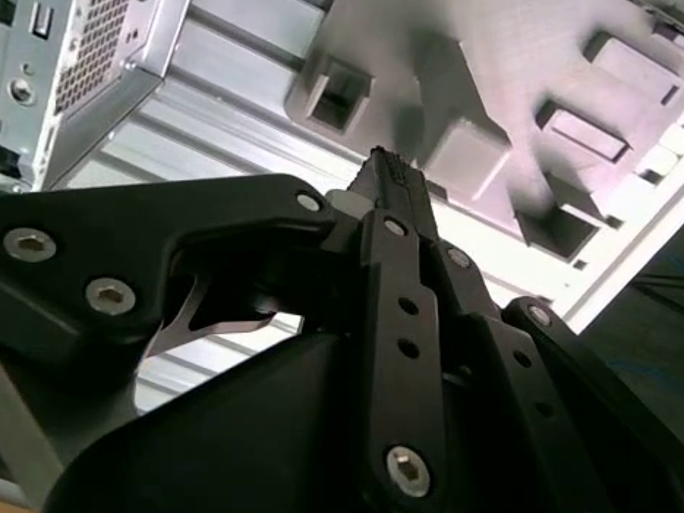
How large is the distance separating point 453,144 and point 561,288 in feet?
0.85

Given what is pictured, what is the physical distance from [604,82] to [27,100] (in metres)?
0.30

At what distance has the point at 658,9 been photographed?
30.9 centimetres

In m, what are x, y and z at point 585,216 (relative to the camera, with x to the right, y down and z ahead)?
(0.147, -0.025, 0.348)

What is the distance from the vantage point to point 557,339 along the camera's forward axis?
0.12 metres

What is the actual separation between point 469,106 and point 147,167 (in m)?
0.25

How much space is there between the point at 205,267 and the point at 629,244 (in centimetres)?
38.3

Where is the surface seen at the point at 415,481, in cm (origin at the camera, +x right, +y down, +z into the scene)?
(0.8, 2.6, 6.8)

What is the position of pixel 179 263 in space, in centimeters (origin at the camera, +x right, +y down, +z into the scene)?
(-2.6, 0.1, 9.5)

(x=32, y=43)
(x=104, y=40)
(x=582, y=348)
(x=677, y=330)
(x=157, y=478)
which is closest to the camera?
(x=157, y=478)

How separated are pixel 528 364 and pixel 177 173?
1.118ft

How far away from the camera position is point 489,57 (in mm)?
334

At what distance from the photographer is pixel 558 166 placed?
14.60 inches

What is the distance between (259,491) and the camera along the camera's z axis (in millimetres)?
64

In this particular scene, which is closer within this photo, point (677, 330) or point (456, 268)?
point (456, 268)

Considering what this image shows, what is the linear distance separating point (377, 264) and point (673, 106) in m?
0.32

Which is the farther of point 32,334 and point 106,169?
point 106,169

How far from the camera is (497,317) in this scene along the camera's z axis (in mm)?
117

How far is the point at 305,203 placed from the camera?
0.12 metres

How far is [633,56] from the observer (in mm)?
317

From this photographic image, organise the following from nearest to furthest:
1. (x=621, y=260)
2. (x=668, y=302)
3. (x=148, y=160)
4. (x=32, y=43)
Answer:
(x=32, y=43) → (x=148, y=160) → (x=621, y=260) → (x=668, y=302)

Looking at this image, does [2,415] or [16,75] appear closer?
[2,415]

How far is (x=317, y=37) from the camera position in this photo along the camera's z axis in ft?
1.10
